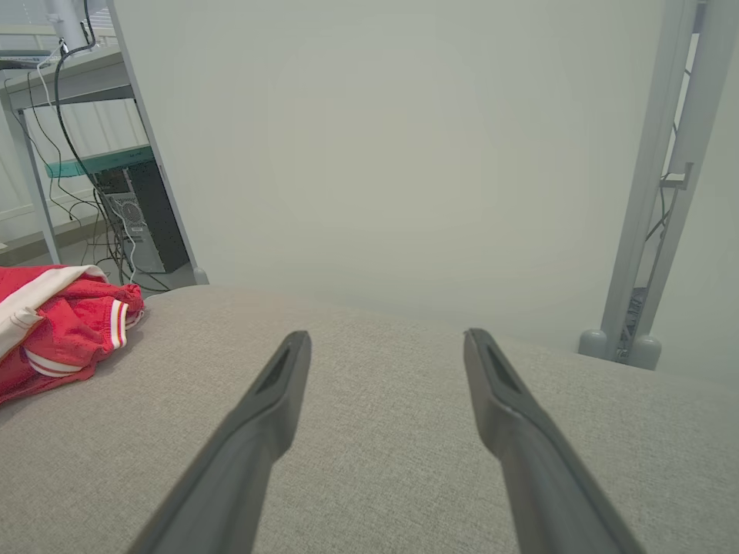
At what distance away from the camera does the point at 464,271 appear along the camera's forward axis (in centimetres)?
67.9

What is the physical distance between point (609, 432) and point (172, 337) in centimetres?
45.3

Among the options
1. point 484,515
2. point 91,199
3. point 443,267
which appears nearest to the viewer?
point 484,515

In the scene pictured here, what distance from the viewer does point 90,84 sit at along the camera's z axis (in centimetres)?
103.4

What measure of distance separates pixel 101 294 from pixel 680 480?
560 millimetres

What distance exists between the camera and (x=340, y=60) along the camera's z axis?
64.4cm

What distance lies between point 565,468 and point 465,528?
0.591 feet

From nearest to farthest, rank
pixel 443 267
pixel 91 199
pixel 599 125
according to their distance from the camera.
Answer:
pixel 599 125 → pixel 443 267 → pixel 91 199

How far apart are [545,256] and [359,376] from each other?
40.5 cm

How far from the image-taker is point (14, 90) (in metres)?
1.146

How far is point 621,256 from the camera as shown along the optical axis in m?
0.547

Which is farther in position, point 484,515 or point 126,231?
point 126,231

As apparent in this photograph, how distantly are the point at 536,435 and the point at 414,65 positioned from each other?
62.8 cm

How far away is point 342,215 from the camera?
761mm

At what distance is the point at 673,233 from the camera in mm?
505

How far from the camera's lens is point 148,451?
28.5 cm

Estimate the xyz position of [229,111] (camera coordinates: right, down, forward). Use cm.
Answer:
(-27.9, -32.9, 79.3)

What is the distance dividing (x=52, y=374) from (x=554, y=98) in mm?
668

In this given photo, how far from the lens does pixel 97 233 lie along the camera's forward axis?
2451mm

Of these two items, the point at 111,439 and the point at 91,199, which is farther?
the point at 91,199

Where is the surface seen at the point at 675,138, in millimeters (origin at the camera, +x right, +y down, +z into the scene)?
(384, -175, 469)

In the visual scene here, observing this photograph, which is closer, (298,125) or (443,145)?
(443,145)

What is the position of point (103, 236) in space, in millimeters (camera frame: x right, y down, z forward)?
(-1665, -250, 2433)
